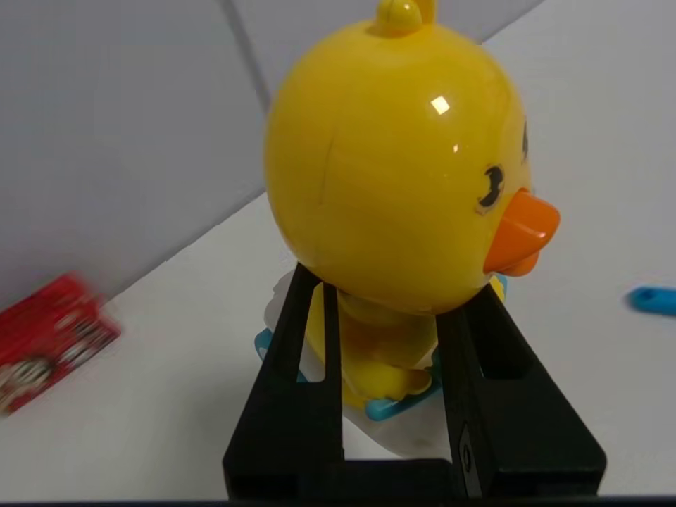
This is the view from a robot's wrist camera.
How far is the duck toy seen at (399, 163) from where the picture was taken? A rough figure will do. 0.08 metres.
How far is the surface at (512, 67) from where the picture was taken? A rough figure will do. 0.40 metres.
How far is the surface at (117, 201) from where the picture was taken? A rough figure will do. 0.30 metres.
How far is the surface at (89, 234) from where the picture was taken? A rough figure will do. 0.31 metres.
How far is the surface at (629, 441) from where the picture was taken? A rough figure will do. 0.22 metres.
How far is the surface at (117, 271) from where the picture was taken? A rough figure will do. 0.34 metres.
